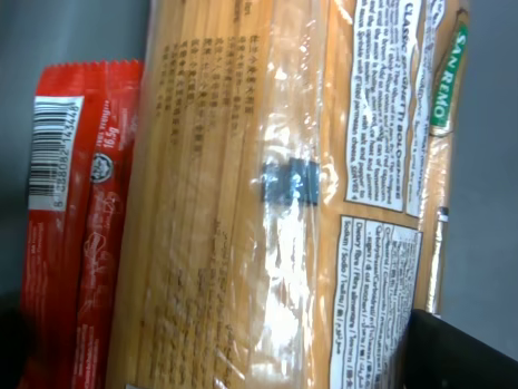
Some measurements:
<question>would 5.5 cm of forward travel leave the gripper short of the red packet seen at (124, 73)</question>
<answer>No</answer>
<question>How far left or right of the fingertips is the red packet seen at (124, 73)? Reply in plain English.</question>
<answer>Estimate: 2.1 cm left.</answer>
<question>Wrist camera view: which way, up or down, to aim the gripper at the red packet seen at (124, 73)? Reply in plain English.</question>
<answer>Needs to go up.</answer>
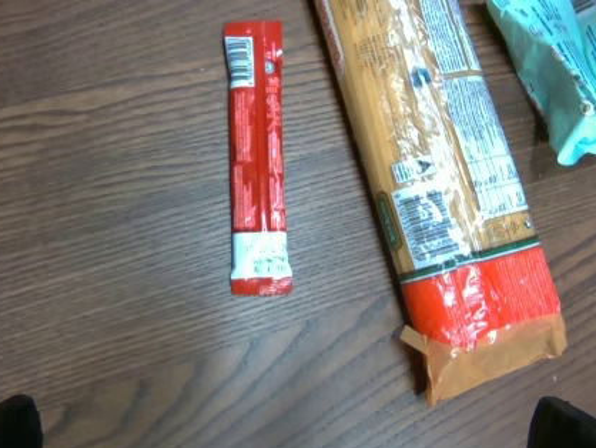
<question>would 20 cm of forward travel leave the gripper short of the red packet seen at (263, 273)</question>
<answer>No</answer>
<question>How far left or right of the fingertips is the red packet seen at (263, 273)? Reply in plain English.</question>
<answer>Estimate: 0.8 cm left.</answer>
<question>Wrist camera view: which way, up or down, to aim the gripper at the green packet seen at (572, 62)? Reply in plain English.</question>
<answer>Needs to go up.</answer>
